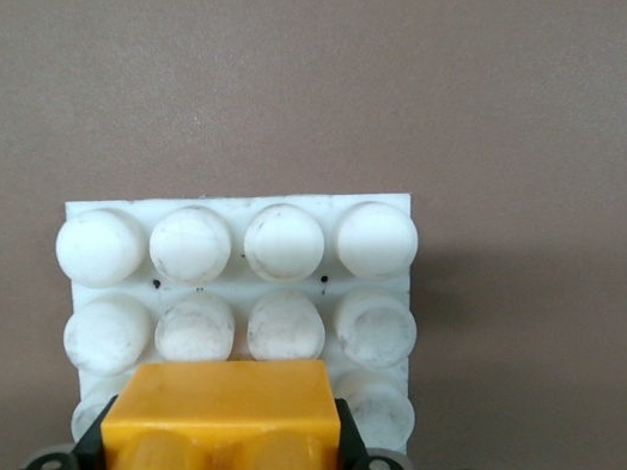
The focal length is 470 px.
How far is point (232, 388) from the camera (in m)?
0.134
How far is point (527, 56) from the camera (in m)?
0.168
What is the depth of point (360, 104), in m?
0.170
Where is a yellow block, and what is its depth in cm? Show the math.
Location: (213, 441)
Edges: (103, 442), (338, 442)
Apparent span = 338 − 103 = 235 px
Physical span ≈ 6.1 cm
Depth = focal length × physical span ÷ apparent span = 470 × 6.1 ÷ 235 = 12.2 cm
